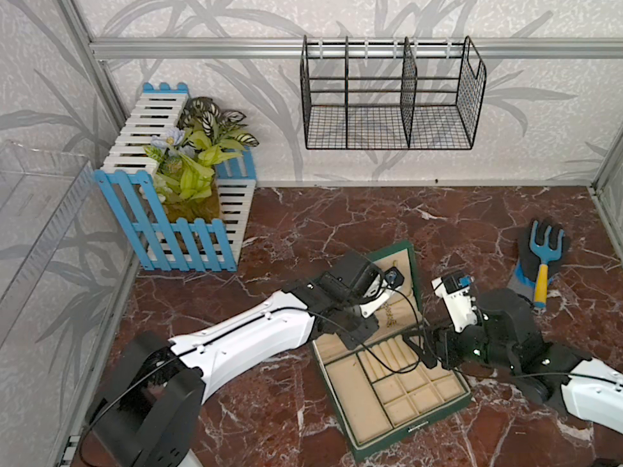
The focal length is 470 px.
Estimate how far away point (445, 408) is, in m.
0.812
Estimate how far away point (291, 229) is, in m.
1.141
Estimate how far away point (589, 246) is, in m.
1.113
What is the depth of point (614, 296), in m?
1.023
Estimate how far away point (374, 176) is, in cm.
126.3
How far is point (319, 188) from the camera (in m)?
1.243
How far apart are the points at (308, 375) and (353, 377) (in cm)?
10.7
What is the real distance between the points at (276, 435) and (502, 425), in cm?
40.7
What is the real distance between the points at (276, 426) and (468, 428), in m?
0.344
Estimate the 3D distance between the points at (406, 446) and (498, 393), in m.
0.202
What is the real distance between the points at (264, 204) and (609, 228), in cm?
87.7
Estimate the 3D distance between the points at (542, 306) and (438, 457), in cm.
38.6
